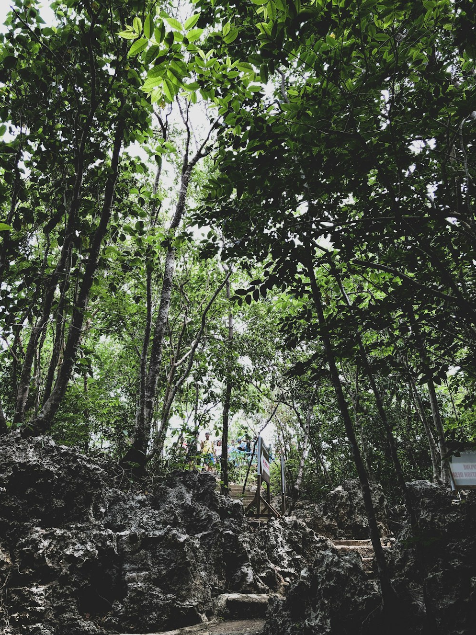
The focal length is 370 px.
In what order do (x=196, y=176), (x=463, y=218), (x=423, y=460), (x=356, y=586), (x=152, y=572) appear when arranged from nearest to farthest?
1. (x=463, y=218)
2. (x=356, y=586)
3. (x=152, y=572)
4. (x=196, y=176)
5. (x=423, y=460)

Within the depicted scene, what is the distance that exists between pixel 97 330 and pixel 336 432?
12294 mm

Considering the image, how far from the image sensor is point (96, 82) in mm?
4137

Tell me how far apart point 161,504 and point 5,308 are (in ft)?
13.8

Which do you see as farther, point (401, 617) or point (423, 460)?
point (423, 460)

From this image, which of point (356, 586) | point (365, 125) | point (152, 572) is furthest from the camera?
point (152, 572)

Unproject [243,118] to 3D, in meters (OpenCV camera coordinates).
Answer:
(0.04, -1.62, 3.01)

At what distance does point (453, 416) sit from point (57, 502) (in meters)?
14.4

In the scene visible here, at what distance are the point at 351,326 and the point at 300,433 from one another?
1713 cm

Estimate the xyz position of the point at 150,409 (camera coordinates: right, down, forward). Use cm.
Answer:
(-185, 193, 780)

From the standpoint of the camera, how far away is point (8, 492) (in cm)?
408

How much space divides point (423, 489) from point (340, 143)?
17.9ft

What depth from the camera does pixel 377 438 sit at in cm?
1611

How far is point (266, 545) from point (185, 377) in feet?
13.6

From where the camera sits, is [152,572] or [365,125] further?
[152,572]

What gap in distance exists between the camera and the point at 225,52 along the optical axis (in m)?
2.66

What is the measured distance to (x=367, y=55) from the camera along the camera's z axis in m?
2.92

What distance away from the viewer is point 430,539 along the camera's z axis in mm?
2483

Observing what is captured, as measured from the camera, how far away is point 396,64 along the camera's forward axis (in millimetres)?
2404

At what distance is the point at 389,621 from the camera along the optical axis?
3557 millimetres

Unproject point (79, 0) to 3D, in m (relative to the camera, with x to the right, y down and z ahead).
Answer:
(-1.55, -3.09, 3.61)

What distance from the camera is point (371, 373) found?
12.2 feet

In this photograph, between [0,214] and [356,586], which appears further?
[0,214]
